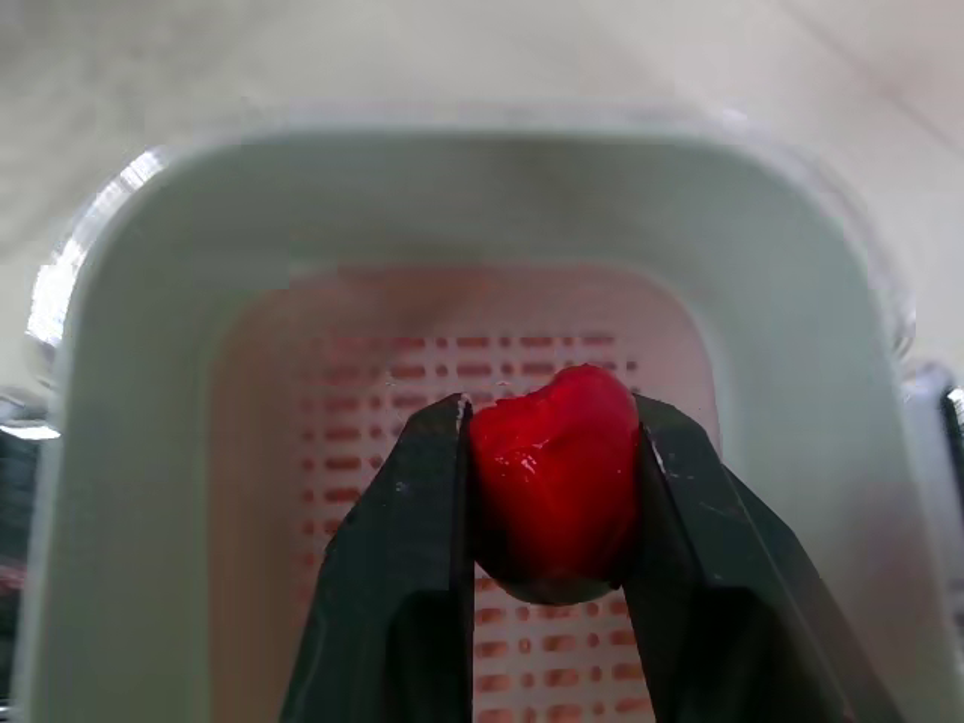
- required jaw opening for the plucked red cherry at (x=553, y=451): 1.9 centimeters
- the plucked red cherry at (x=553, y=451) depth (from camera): 7.1 centimeters
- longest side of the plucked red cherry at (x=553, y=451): 2.9 centimeters
